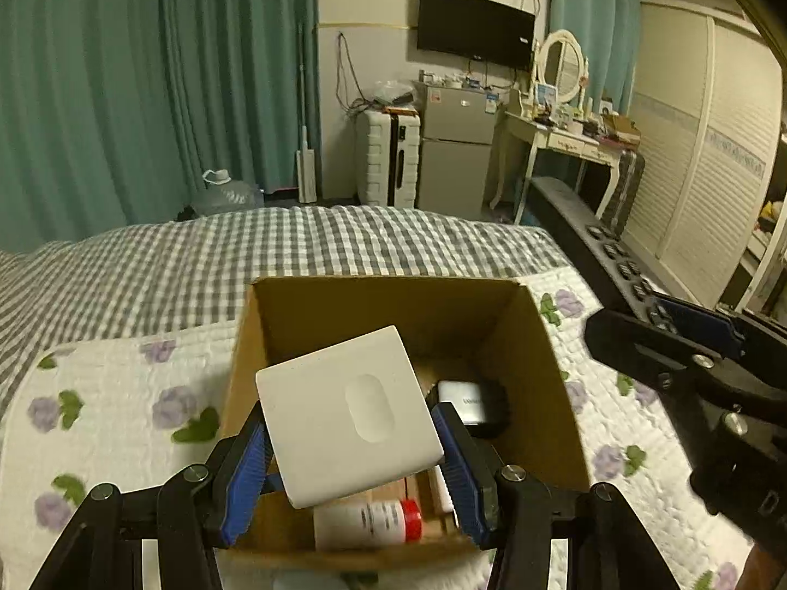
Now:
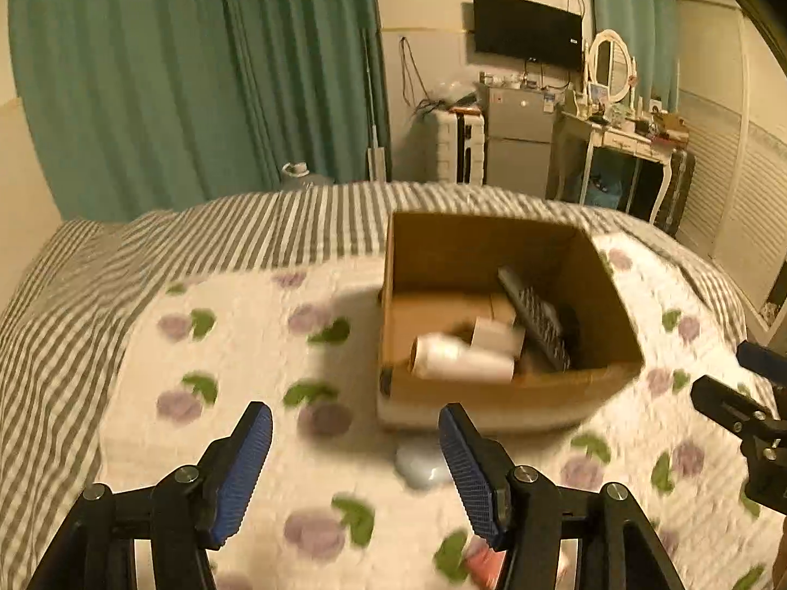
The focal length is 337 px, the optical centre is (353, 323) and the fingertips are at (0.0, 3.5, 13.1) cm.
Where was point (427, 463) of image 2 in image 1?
out of view
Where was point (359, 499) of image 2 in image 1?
out of view
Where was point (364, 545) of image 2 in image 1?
out of view
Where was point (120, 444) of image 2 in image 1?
[12, 550]
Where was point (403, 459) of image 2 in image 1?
out of view
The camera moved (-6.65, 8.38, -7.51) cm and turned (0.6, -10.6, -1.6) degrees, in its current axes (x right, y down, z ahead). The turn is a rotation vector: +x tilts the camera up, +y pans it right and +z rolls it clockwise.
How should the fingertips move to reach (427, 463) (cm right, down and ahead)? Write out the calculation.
In image 1: out of view, so can't triangulate
Depth ≈ 25.5 cm
Right of the camera ≈ 6.1 cm
Down from the camera ≈ 11.5 cm
From the fingertips = (right, down, depth) - fingertips = (6.1, 11.5, 25.5) - (0.0, 3.5, 13.1) = (6.1, 8.0, 12.4) cm
Is that point where the fingertips would close? no
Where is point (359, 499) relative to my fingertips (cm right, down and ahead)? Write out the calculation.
In image 1: out of view, so can't triangulate
Depth ≈ 24.6 cm
Right of the camera ≈ 0.6 cm
Down from the camera ≈ 14.3 cm
From the fingertips = (right, down, depth) - fingertips = (0.6, 14.3, 24.6) - (0.0, 3.5, 13.1) = (0.6, 10.8, 11.5) cm
Is that point where the fingertips would close? no
